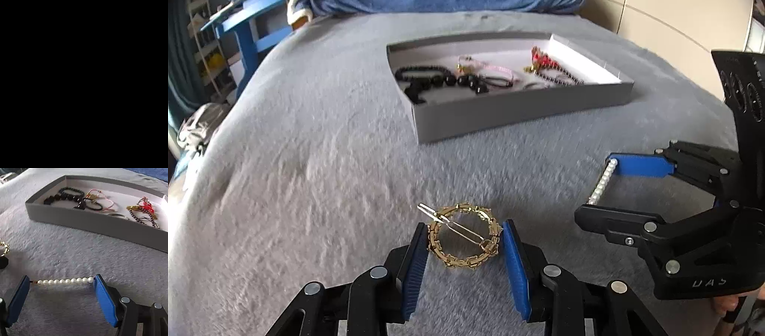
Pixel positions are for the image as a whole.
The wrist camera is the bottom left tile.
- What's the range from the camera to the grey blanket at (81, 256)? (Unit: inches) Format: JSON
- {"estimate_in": 5.9}
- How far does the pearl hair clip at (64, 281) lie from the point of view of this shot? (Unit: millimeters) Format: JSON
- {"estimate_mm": 118}
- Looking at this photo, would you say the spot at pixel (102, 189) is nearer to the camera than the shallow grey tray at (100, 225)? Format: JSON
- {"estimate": false}
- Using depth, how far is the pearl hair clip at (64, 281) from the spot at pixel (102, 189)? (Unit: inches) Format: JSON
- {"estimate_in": 10.8}
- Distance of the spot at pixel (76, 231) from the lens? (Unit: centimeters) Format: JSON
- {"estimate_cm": 18.1}
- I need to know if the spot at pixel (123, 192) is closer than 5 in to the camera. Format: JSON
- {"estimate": false}
